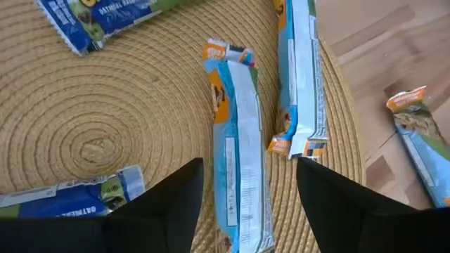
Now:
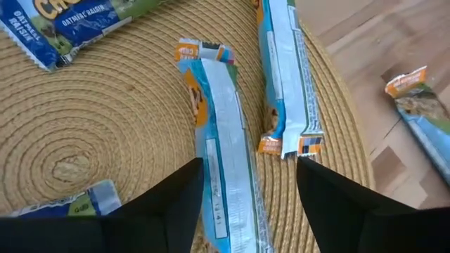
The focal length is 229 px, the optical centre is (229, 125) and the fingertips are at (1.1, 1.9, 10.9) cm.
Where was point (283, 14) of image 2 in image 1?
[305, 23]
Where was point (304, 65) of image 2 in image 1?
[318, 75]
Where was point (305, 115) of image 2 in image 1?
[314, 122]
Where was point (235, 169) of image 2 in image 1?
[250, 165]
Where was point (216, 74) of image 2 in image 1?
[239, 77]
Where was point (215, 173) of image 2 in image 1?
[231, 168]
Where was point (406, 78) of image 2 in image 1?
[406, 95]
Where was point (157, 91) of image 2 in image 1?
[180, 84]
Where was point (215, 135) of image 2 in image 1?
[235, 134]
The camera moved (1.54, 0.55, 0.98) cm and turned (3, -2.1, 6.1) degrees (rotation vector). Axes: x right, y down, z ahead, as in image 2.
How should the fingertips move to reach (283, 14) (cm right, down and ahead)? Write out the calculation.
In image 1: (305, 23)
Lens distortion: small
Corrected for the turn = (305, 23) rotated by (-3, 2.1, -6.1) degrees = (302, 28)
Shift in x = 302 - 283 = 19 px
Pixels from centre = 302 - 229 = 73 px
Depth = (focal length * move right - pixels from centre * move ahead) / shift = (229 * 1.54 - 73 * 0.98) / 19 = (352.66 - 71.54) / 19 = 281.12 / 19 = 14.8 cm
Right of the camera ≈ 3.6 cm
Down from the camera ≈ -7.3 cm
Offset = (right, down, depth) - fingertips = (3.6, -7.3, 14.8) - (1.1, 1.9, 10.9) = (2.5, -9.2, 3.9) cm
Would closing now pinch that exact spot? no
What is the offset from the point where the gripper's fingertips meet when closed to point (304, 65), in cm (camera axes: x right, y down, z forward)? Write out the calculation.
In image 1: (318, 75)
Lens distortion: small
Corrected for the turn = (318, 75) rotated by (-3, 2.1, -6.1) degrees = (321, 77)
Shift in x = 321 - 304 = 17 px
Pixels from centre = 321 - 229 = 92 px
Depth = (focal length * move right - pixels from centre * move ahead) / shift = (229 * 1.54 - 92 * 0.98) / 17 = (352.66 - 90.16) / 17 = 262.5 / 17 = 15.4 cm
Right of the camera = (x - centre x) * depth / focal length = (304 - 229) * 15.4 / 229 = 5.0 cm
Down from the camera = (y - centre y) * depth / focal length = (65 - 125) * 15.4 / 229 = -4.0 cm
Offset = (right, down, depth) - fingertips = (5.0, -4.0, 15.4) - (1.1, 1.9, 10.9) = (3.9, -5.9, 4.5) cm
Would closing now pinch that exact spot? no
